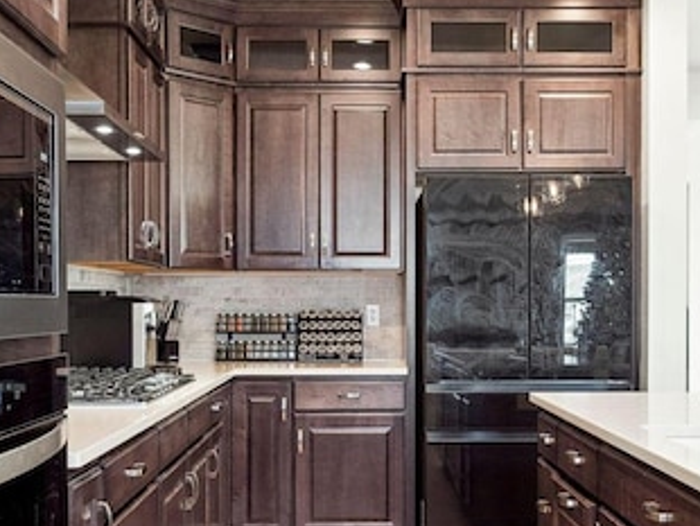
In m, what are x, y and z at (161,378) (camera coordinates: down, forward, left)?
(0.40, 3.01, 0.66)

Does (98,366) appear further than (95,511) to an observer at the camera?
Yes

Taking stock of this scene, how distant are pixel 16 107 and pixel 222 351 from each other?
3171mm

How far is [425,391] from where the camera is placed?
3.71 m

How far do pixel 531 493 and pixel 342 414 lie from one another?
0.90m

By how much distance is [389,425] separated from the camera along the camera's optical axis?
3908mm

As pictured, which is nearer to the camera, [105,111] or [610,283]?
[105,111]

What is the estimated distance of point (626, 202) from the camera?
12.2 feet

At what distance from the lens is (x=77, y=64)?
10.9ft

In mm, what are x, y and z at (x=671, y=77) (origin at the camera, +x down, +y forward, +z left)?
(-799, 3822, -1398)

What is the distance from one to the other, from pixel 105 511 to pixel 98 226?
5.96 ft

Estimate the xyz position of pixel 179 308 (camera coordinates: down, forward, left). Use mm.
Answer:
(230, 4343, 850)

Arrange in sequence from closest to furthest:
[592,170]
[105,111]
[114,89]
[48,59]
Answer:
[48,59]
[105,111]
[114,89]
[592,170]

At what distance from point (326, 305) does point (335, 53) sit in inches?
50.0

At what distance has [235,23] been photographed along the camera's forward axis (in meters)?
4.23

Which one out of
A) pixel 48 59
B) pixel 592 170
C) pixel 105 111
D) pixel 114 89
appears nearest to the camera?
pixel 48 59

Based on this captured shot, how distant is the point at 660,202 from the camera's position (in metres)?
3.80

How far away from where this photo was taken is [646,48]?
3867mm

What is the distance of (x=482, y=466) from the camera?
11.9ft

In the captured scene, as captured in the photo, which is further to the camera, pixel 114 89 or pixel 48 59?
pixel 114 89

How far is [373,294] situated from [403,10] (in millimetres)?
1411

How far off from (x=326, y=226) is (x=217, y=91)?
0.81 meters

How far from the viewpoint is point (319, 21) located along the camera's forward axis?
4.22 m
